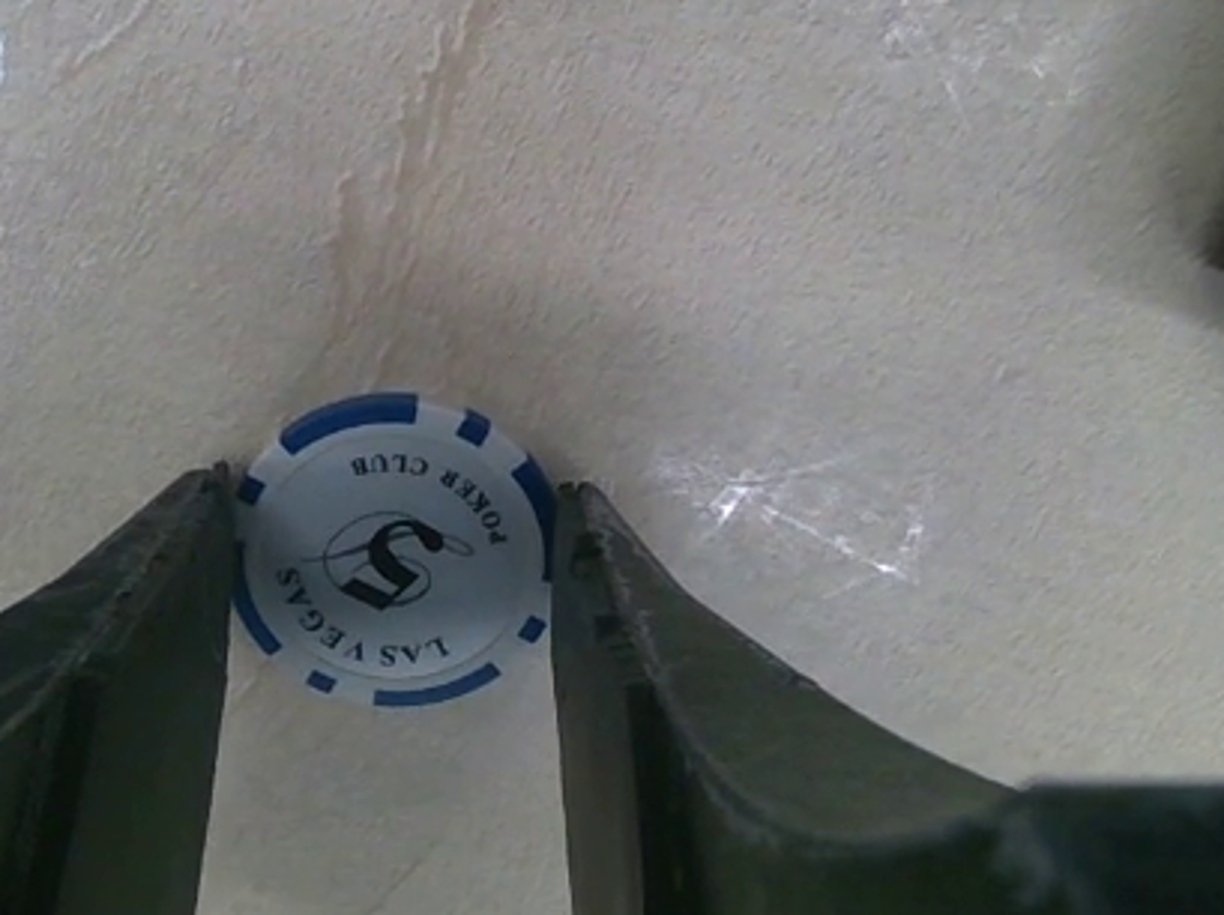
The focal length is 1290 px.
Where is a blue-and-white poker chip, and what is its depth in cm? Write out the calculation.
Location: (393, 494)
Edge pixels: (396, 393), (396, 707)
Span in pixels = 707 - 393 = 314 px
Actual span ≈ 3.6 cm
Depth = focal length * actual span / span in pixels = 1290 * 3.6 / 314 = 14.8 cm
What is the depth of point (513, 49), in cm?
13.6
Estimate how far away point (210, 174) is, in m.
0.140
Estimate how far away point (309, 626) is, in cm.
14.5
